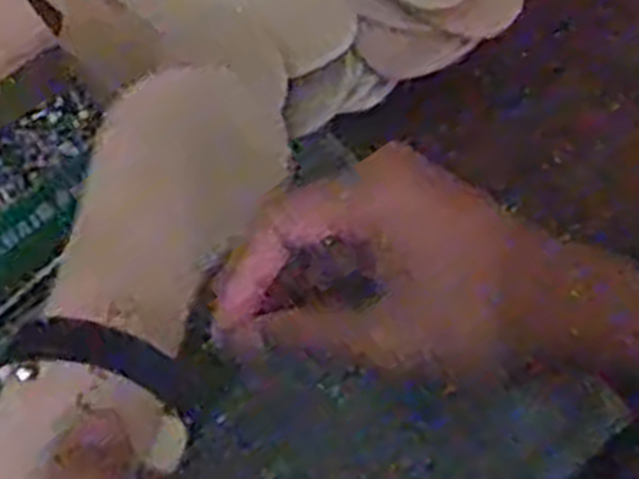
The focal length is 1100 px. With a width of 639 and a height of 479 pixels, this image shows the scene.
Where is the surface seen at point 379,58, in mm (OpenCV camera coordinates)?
(31, -94, 561)

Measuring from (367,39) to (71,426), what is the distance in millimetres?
275

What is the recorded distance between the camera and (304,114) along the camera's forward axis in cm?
53.3

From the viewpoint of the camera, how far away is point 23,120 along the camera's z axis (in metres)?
0.566

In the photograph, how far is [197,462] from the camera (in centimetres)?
38.5

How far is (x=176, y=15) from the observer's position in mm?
594

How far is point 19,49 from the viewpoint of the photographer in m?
0.560

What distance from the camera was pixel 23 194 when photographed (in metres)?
0.561

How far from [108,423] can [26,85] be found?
9.83 inches

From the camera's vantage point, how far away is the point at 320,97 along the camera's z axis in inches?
21.35

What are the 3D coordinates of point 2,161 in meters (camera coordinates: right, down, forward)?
(-0.163, -0.041, 0.562)

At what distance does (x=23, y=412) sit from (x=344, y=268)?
0.387ft

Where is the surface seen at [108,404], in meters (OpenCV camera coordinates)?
(-0.071, 0.055, 0.378)

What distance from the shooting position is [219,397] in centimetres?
39.2

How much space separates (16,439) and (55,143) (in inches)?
9.35

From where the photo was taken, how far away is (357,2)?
1.863 feet
